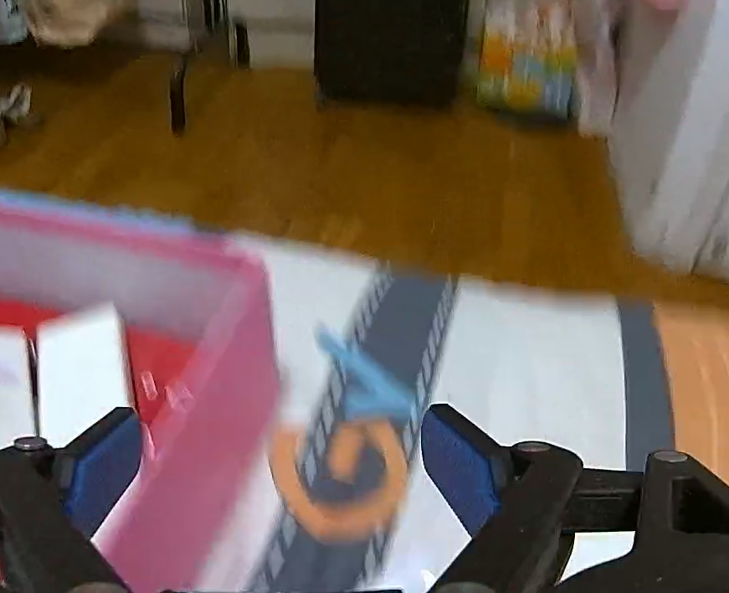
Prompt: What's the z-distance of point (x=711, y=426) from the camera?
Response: approx. 0.35 m

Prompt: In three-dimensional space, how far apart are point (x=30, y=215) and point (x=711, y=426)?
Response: approx. 0.44 m

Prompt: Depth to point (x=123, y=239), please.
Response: approx. 0.31 m

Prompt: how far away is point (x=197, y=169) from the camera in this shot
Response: approx. 1.29 m

